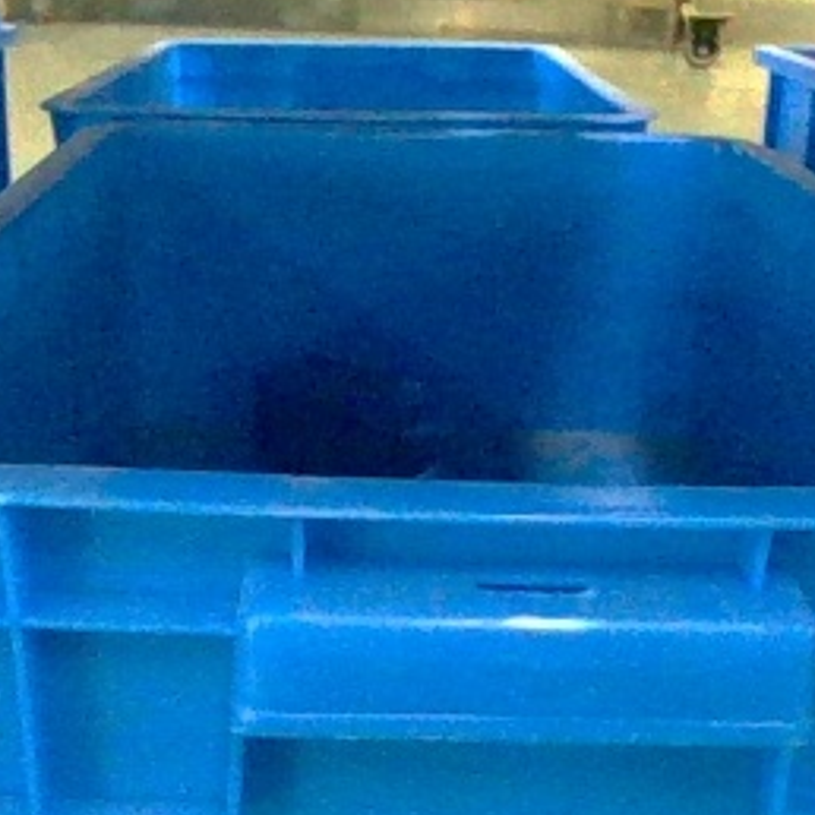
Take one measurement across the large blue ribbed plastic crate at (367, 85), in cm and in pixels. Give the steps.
Real size ≈ 34.2 cm
Endpoints: (64, 92), (601, 81)
Size in pixels = √((601 − 64)² + (92 − 81)²) = 537 px
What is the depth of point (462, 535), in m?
0.224
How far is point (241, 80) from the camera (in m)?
1.020
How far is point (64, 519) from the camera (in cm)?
22.6
